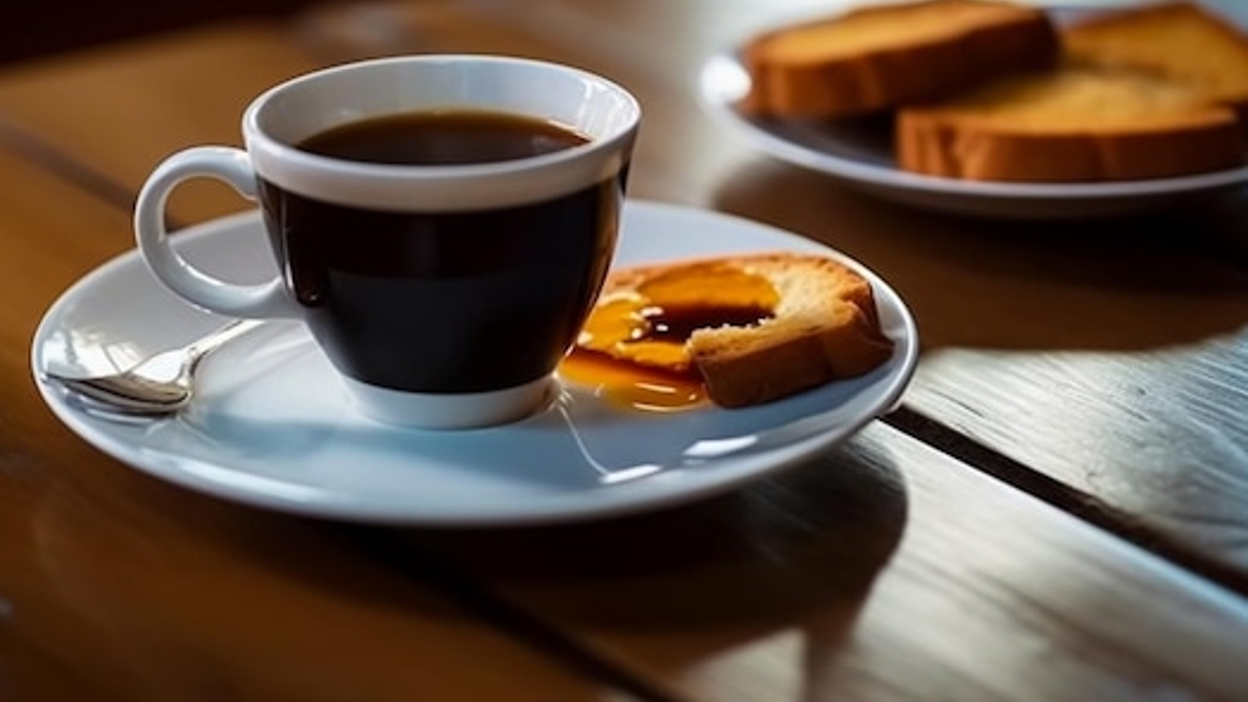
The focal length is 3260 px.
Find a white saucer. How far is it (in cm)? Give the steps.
Location: (438, 474)
Edge pixels: (39, 381), (894, 403)
Apparent size = sqrt((894 - 39)^2 + (403 - 381)^2) = 855 px
Real size ≈ 16.3 cm
Distance = focal length * real size / apparent size = 3260 * 16.3 / 855 = 62.1 cm
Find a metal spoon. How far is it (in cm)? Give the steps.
Location: (150, 379)
Edge pixels: (74, 403), (262, 322)
Apparent size = sqrt((262 - 74)^2 + (403 - 322)^2) = 205 px
Real size ≈ 4.0 cm
Distance = focal length * real size / apparent size = 3260 * 4.0 / 205 = 63.6 cm
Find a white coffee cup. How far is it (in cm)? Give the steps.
Location: (421, 232)
Edge pixels: (136, 232), (616, 222)
Apparent size = sqrt((616 - 136)^2 + (232 - 222)^2) = 480 px
Real size ≈ 9.2 cm
Distance = focal length * real size / apparent size = 3260 * 9.2 / 480 = 62.5 cm
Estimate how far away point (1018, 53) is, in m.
0.824
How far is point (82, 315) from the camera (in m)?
0.677
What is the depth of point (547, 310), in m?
0.624
